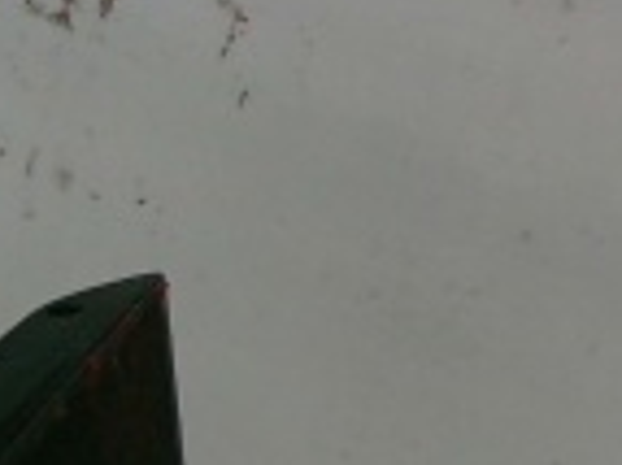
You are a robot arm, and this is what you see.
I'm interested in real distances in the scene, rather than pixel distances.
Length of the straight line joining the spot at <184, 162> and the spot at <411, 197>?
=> roughly 2.4 in
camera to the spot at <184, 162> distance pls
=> roughly 10.4 in
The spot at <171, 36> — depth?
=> roughly 10.1 in
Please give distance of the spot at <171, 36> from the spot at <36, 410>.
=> roughly 7.6 in
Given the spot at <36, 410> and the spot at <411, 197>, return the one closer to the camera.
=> the spot at <36, 410>
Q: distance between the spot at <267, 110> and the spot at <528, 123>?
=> roughly 2.7 in
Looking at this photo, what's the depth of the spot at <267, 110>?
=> roughly 10.0 in
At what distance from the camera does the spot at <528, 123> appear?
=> roughly 9.1 in
